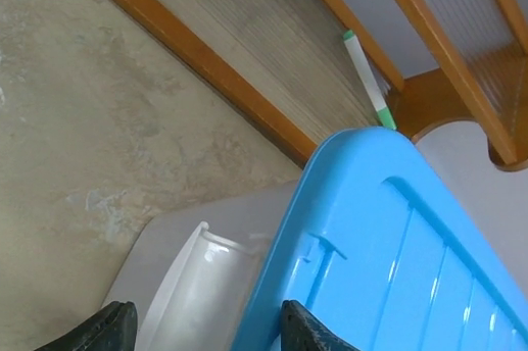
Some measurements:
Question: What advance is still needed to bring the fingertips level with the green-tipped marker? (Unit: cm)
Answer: 37.5 centimeters

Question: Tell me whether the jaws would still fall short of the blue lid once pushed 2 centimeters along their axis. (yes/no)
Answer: yes

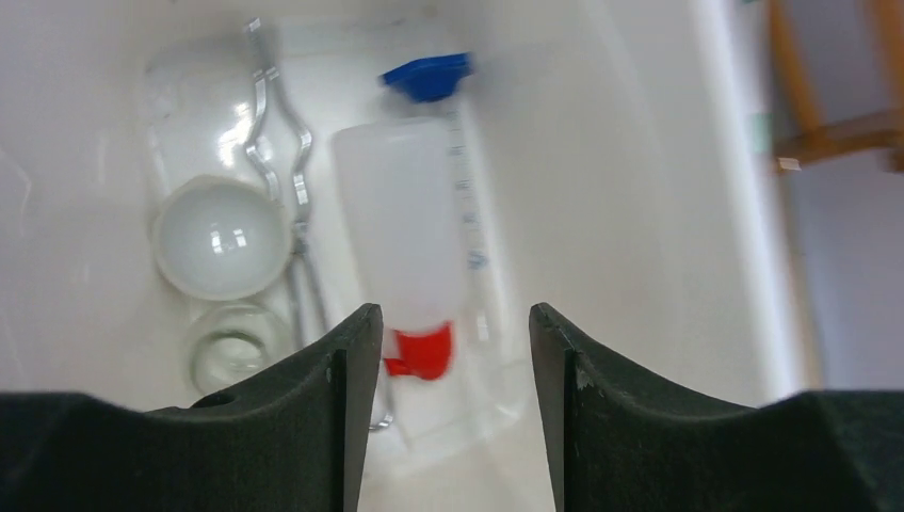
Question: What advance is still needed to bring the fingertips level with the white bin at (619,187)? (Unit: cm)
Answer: 6.5 centimeters

